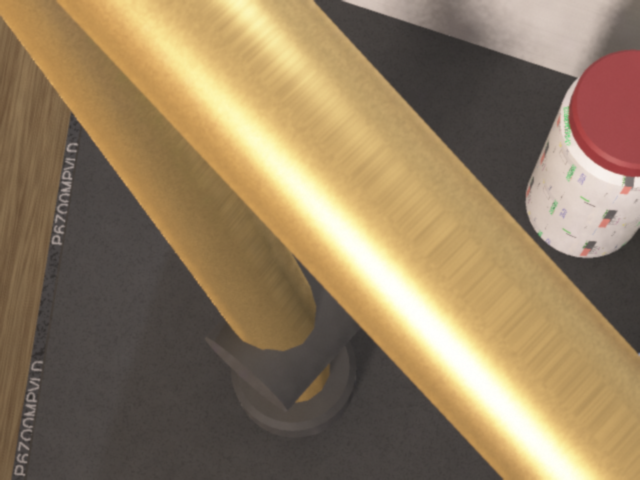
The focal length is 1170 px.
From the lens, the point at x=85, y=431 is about 0.704 metres away.
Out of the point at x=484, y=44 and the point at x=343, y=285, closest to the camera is the point at x=343, y=285.
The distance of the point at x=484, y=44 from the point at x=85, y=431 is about 0.357 metres.
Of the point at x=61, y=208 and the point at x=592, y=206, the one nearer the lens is the point at x=592, y=206.
